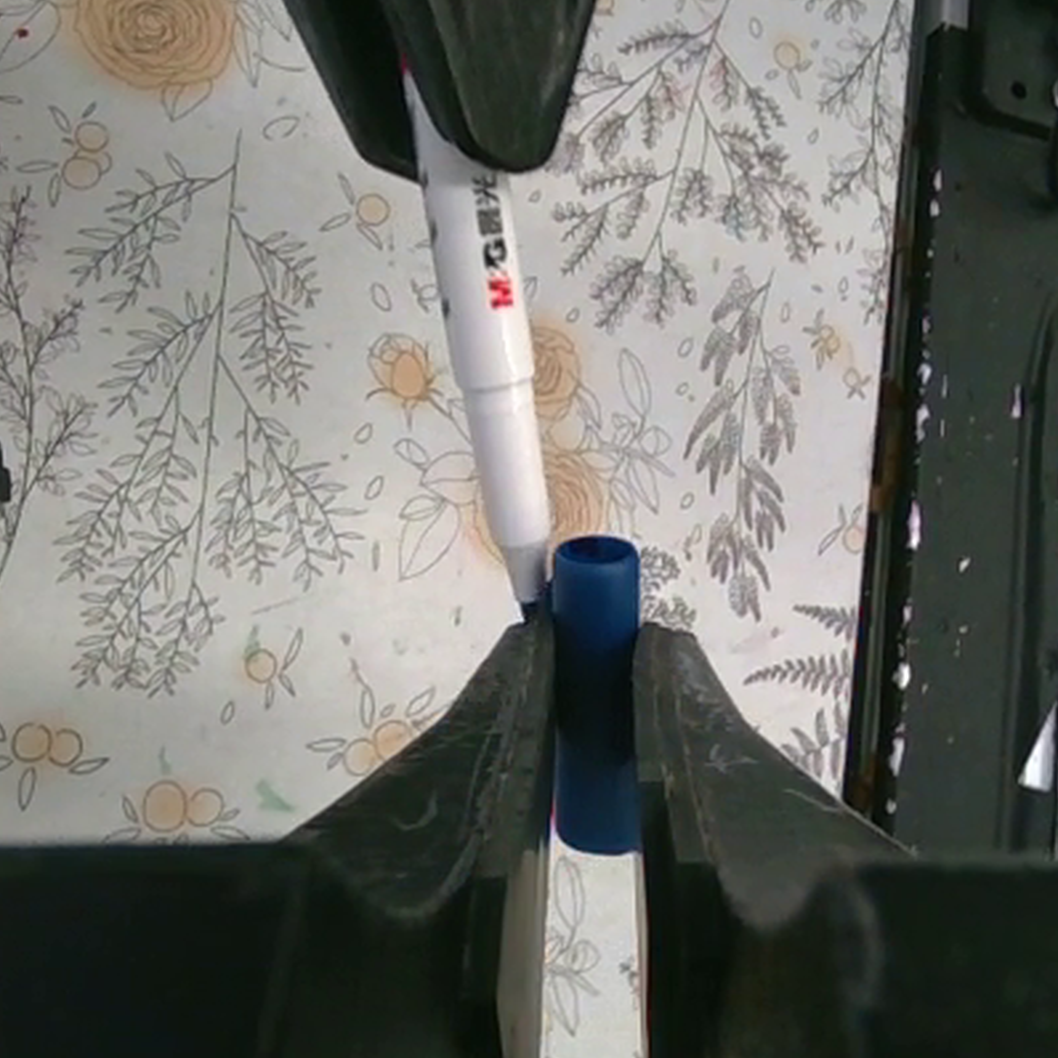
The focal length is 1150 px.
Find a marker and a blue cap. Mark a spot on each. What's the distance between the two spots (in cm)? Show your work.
Marker: at (482, 317), depth ≈ 13.2 cm
Blue cap: at (596, 660), depth ≈ 13.8 cm
Offset in the image plane ≈ 4.2 cm
Depth offset = 13.8 − 13.2 = 0.6 cm
Distance = √(offset in the image plane² + depth offset²) = √(4.2² + 0.6²) = 4.2 cm
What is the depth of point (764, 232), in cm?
36.7
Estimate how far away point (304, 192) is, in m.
0.32
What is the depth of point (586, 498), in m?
0.34
